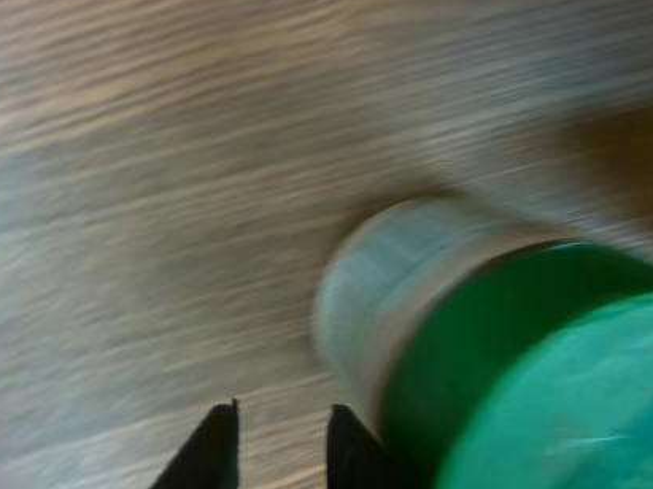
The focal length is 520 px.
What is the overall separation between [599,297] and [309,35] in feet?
0.315

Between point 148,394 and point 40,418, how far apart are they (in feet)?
0.104

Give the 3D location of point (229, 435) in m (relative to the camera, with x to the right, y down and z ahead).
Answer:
(-0.016, 0.032, 0.084)

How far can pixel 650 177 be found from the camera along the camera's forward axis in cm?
16.6

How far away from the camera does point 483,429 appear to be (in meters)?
0.072

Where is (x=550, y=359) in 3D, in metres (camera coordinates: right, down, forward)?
(0.030, 0.015, 0.072)

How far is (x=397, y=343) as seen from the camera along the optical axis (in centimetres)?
9.4

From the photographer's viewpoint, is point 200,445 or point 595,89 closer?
point 200,445

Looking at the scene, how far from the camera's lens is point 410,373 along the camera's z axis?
0.087 metres

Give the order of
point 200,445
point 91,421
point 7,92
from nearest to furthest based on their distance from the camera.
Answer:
point 200,445
point 7,92
point 91,421

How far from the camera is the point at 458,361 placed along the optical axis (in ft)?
0.262

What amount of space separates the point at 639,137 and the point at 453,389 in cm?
12.5

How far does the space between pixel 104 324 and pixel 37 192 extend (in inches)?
1.58

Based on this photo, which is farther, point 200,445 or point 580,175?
point 580,175

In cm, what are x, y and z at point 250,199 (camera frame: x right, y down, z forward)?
(-2.1, -1.2, 14.1)

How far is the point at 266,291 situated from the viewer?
0.148 metres

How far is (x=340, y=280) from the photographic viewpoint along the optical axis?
0.140 m

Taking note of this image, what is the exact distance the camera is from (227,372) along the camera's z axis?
0.496 feet

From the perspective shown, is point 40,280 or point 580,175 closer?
point 40,280

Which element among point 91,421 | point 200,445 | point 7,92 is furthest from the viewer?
point 91,421

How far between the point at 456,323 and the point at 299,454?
0.326 feet

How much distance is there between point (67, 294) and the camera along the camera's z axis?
13.6 centimetres
